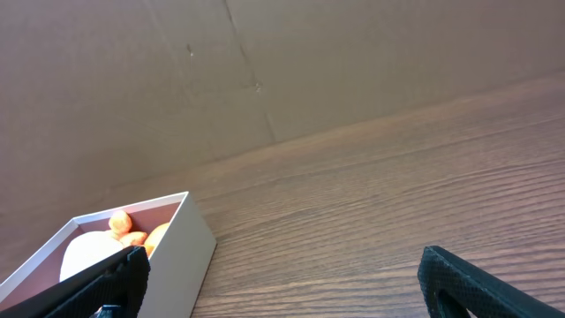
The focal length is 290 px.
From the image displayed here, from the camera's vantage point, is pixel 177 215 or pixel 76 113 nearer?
pixel 177 215

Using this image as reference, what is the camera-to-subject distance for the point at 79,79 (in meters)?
0.601

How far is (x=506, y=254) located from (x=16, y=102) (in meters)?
0.901

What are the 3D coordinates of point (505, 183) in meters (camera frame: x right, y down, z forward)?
(0.265, 0.030, 0.333)

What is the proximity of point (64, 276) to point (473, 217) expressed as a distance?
1.589 ft

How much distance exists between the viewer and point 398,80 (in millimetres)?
565

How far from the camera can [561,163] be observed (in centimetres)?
33.3

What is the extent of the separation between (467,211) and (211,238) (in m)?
0.317

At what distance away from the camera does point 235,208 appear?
469mm

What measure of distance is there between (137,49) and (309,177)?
1.389 ft

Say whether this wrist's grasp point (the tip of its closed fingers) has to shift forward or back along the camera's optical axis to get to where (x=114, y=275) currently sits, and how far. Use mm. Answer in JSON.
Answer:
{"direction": "back", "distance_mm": 18}

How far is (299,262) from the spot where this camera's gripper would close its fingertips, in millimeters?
250

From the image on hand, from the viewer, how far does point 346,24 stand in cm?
52.4

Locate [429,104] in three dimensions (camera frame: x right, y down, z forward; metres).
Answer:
(0.305, -0.108, 0.581)

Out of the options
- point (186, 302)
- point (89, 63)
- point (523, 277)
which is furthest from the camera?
point (89, 63)

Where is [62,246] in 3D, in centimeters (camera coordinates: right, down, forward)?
(-28.9, 11.8, 37.6)

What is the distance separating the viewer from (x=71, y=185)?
0.735m

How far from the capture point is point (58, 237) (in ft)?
1.234

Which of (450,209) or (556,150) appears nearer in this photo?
(450,209)

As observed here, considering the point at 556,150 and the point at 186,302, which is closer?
the point at 186,302

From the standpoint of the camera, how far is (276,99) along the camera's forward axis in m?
0.601

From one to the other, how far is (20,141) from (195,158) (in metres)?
0.423

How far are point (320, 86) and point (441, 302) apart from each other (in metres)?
0.534

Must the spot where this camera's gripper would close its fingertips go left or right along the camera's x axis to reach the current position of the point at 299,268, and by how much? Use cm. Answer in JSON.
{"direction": "right", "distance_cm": 2.2}

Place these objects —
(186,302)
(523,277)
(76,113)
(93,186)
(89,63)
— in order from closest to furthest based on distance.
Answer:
(523,277)
(186,302)
(89,63)
(76,113)
(93,186)

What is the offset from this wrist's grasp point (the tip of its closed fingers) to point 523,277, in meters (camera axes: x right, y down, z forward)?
(0.205, 0.066, 0.143)

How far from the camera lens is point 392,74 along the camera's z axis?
56.0cm
